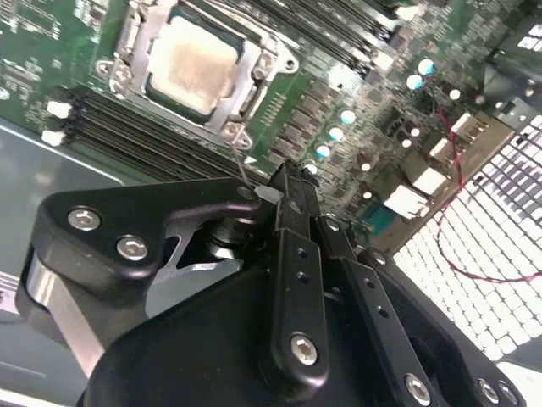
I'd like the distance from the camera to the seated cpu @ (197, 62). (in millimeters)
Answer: 185 millimeters
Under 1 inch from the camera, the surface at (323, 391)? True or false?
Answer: false
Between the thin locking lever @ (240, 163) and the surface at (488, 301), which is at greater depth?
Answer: the thin locking lever @ (240, 163)
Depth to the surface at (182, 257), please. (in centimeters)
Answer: 10.2 centimeters
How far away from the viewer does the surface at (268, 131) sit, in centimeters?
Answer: 21.5 centimeters
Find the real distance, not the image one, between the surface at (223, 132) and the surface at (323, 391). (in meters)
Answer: 0.171 meters
